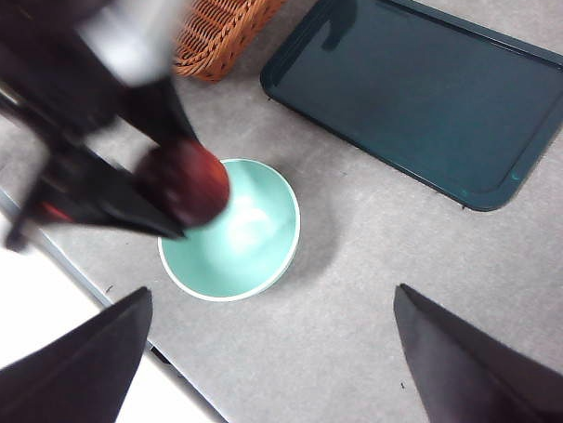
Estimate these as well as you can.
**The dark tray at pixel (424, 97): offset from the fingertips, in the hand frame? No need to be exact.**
14 cm to the right, 2 cm up and 29 cm forward to reach the dark tray at pixel (424, 97).

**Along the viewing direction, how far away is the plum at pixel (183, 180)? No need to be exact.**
It's roughly 22 cm from the lens.

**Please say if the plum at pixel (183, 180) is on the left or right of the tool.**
Easy: left.

